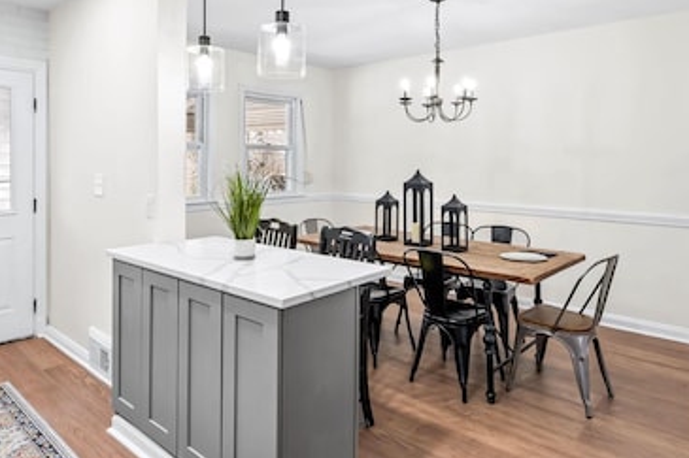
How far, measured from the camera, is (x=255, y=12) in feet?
12.9

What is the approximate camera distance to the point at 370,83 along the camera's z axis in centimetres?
608

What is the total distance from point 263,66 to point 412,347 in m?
2.52

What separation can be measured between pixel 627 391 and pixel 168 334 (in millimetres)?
2772

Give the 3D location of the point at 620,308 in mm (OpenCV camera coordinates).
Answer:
(2250, 622, 4565)

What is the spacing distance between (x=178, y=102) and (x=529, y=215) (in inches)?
137

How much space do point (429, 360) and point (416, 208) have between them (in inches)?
42.7

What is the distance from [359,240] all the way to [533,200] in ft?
8.22

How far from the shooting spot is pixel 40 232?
388cm

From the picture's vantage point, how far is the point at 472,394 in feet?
10.9

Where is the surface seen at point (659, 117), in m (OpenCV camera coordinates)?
(2.48, -0.90, 4.22)

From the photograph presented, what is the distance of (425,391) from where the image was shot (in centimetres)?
335

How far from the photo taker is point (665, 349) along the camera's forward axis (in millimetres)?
4136

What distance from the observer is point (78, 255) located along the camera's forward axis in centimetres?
354

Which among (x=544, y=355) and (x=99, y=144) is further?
(x=544, y=355)

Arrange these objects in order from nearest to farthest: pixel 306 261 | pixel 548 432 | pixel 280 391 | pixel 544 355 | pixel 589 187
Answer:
pixel 280 391 → pixel 306 261 → pixel 548 432 → pixel 544 355 → pixel 589 187

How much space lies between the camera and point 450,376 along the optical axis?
3589mm

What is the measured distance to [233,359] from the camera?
2017mm

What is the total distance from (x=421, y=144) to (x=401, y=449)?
3.67 metres

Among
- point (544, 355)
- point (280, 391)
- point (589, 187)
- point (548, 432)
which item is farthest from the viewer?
point (589, 187)

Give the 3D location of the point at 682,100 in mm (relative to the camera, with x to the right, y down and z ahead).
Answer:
(2588, -1007, 4104)

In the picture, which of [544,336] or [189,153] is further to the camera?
[189,153]

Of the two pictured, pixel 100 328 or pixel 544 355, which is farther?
pixel 544 355
